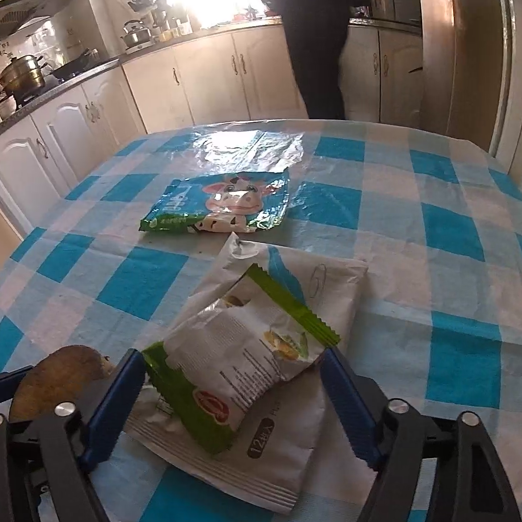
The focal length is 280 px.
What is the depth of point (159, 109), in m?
1.639
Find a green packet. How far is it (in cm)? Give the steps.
Location: (254, 338)
Edge pixels: (196, 314), (268, 389)
Size in the image = √((268 - 196)² + (389 - 314)²) = 104 px
True size ≈ 4.6 cm
Distance from the camera = focal length · true size / size in the image = 280 · 4.6 / 104 = 12.4 cm
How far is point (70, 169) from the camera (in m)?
1.295
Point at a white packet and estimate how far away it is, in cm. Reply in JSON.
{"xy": [262, 469], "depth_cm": 9.6}
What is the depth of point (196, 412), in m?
0.106
